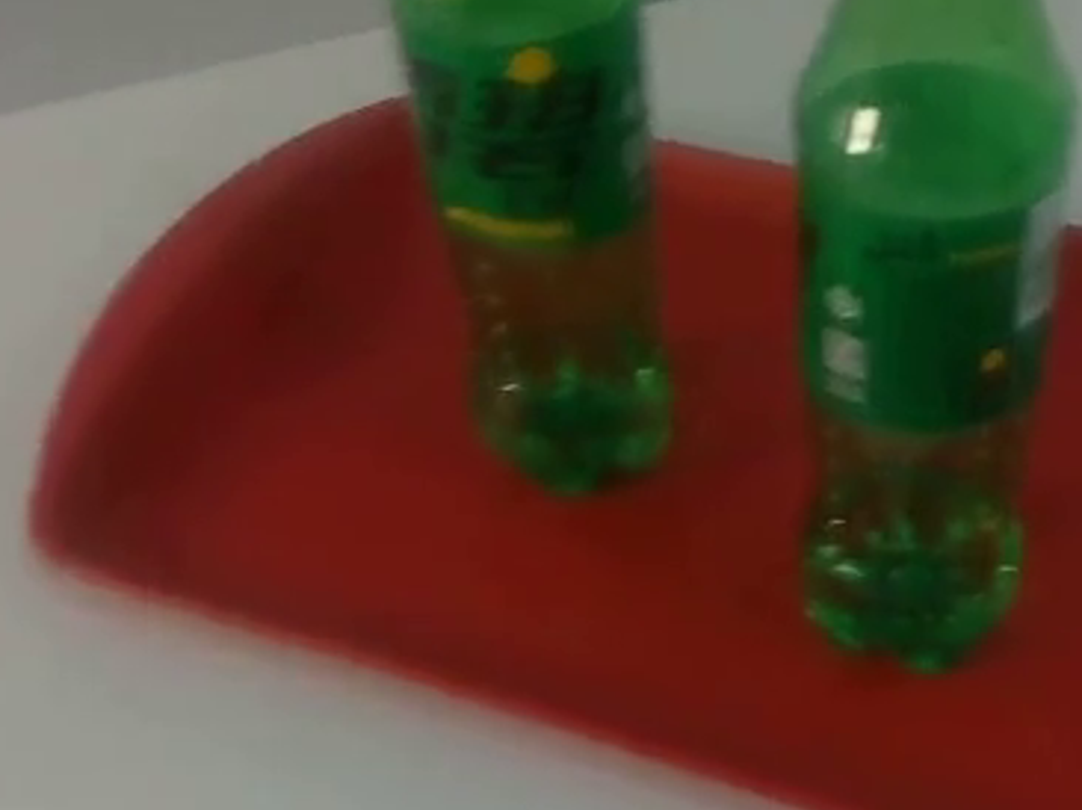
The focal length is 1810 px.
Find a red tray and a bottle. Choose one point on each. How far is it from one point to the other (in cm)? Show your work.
Red tray: pixel (264, 456), depth ≈ 57.2 cm
Bottle: pixel (935, 93), depth ≈ 37.4 cm
Gap in the image plane ≈ 19.0 cm
Depth gap = 57.2 - 37.4 = 19.8 cm
Straight-line distance = √(gap in the image plane² + depth gap²) = √(19.0² + 19.8²) = 27.4 cm
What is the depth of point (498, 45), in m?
0.44
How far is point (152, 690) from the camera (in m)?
0.51
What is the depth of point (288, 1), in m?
0.72
